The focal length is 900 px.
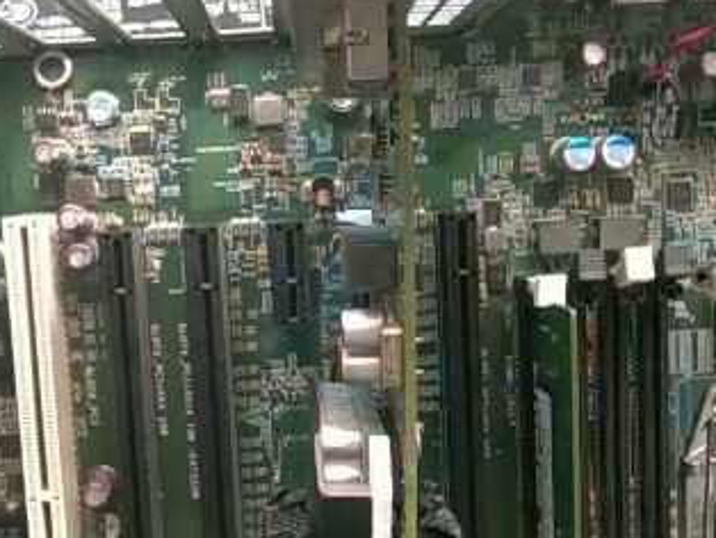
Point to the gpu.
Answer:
[356,520]

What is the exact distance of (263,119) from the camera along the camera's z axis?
0.711 ft

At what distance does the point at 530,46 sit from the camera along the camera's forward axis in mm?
222

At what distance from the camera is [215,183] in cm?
21.9

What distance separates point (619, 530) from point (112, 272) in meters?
0.14

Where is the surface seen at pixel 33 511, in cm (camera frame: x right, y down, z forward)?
(-7.7, 5.8, 21.0)

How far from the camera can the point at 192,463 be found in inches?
8.86

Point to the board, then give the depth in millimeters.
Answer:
(657, 247), 212 millimeters

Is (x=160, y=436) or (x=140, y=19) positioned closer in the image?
(x=140, y=19)

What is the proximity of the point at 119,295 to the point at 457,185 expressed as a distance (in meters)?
0.09

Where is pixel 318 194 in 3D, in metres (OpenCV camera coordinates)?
(-0.010, -0.018, 0.219)

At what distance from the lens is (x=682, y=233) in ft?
0.75

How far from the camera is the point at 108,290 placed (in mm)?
213

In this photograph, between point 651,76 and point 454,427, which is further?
point 454,427

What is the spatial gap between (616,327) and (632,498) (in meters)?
0.04

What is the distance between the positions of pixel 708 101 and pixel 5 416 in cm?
19.1

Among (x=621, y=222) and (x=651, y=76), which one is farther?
(x=621, y=222)

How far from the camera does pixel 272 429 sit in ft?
0.74

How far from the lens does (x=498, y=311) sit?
227mm
